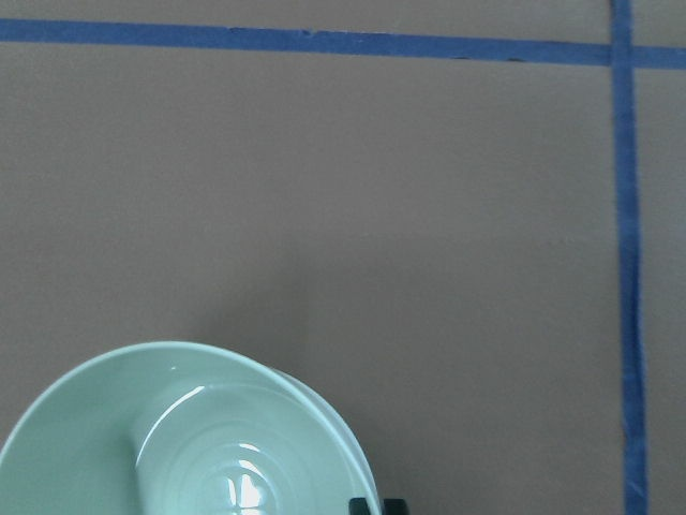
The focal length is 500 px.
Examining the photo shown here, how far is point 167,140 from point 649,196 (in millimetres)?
201

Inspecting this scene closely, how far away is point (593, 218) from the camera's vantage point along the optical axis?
0.671ft

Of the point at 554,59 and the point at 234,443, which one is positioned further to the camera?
the point at 554,59

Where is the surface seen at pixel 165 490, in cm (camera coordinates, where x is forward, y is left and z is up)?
(19.2, 6.8, -8.9)

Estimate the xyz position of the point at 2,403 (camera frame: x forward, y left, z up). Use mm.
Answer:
(188, 129, -54)

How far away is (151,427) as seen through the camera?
19.1 centimetres

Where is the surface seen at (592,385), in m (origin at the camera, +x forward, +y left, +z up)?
(0.197, -0.099, -0.050)

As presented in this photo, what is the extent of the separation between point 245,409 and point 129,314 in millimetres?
58

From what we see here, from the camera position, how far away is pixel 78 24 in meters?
0.205

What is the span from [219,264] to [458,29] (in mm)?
139

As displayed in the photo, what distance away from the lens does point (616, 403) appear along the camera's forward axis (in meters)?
0.197

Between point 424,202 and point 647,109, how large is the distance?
0.107 metres

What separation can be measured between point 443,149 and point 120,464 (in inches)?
6.86

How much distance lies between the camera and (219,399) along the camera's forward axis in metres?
0.194

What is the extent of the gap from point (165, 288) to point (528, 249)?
145mm

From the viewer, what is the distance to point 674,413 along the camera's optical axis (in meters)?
0.199

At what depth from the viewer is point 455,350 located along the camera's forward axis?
0.646ft

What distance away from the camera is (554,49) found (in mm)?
214

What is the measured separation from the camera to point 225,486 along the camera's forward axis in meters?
0.193

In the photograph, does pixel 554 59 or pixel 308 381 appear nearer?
pixel 308 381
